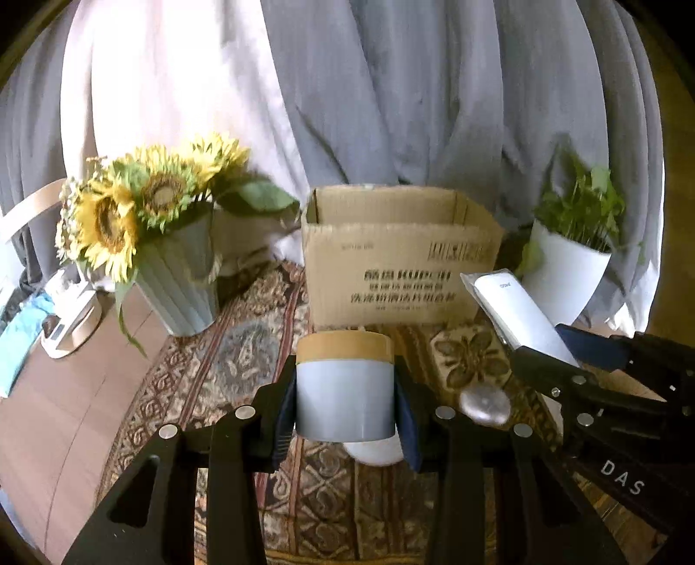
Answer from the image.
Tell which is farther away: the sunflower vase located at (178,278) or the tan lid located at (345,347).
the sunflower vase
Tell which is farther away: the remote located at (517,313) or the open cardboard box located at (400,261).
the open cardboard box
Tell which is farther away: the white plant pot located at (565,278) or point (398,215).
point (398,215)
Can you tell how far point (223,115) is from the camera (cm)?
28.5 centimetres
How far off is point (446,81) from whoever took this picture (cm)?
26.9 centimetres
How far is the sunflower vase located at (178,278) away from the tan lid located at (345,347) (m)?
0.275 metres
